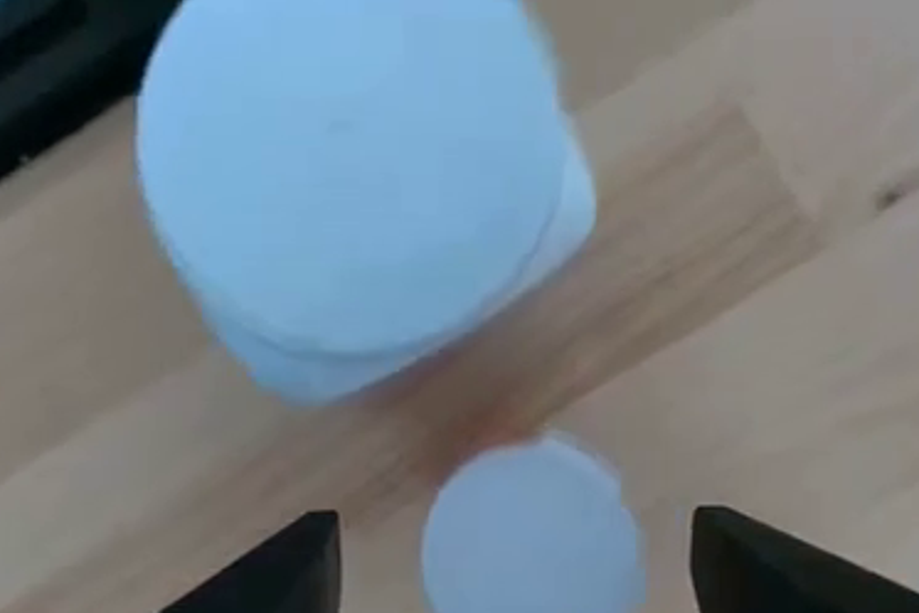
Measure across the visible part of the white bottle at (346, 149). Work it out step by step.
Actual size: about 3.9 cm
Edges: (168, 249), (545, 40)
Size in pixels = sqrt((545 - 168)^2 + (249 - 40)^2) = 431 px
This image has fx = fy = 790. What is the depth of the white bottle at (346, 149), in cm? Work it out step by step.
Depth = focal length * actual size / size in pixels = 790 * 3.9 / 431 = 7.1 cm
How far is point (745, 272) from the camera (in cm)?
15.1
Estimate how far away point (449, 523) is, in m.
0.093
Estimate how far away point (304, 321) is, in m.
0.071
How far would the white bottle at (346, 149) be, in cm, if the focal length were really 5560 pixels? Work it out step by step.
Depth = focal length * actual size / size in pixels = 5560 * 3.9 / 431 = 50.3 cm
